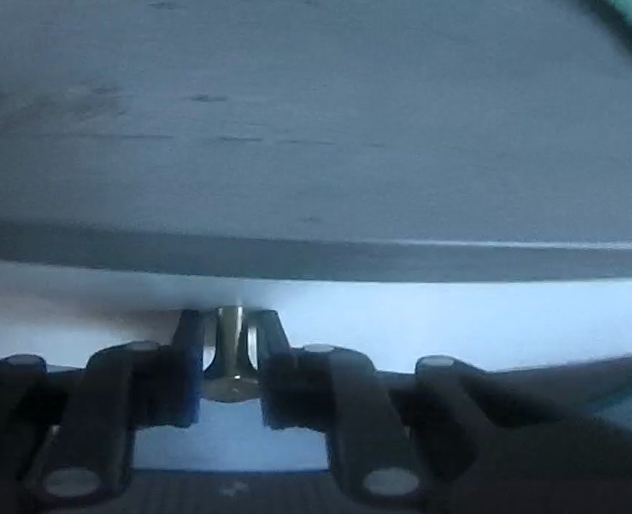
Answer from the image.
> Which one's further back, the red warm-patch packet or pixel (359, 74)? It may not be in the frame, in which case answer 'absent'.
absent
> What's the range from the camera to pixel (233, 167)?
0.105 meters.
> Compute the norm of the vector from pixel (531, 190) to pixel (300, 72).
0.063 meters.
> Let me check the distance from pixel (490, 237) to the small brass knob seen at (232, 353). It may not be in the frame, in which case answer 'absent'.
0.058 meters.
